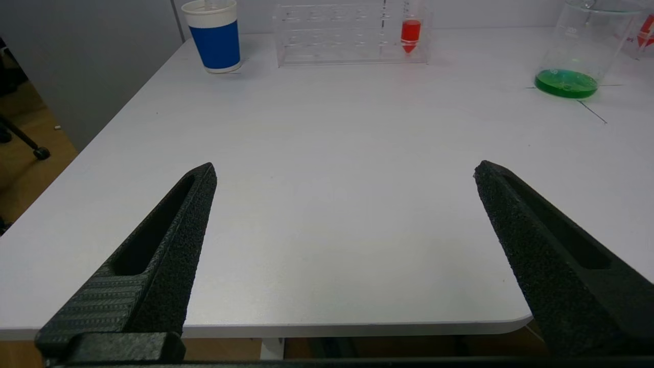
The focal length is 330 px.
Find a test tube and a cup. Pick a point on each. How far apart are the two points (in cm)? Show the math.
Test tube: pixel (412, 24), depth ≈ 49.6 cm
Cup: pixel (212, 22), depth ≈ 47.6 cm
Gap across the image ≈ 29.6 cm
Depth gap = 49.6 - 47.6 = 2.0 cm
Total distance = √(gap across the image² + depth gap²) = √(29.6² + 2.0²) = 29.7 cm
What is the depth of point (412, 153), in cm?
35.2
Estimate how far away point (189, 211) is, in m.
0.097
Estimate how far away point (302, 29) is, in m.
0.562
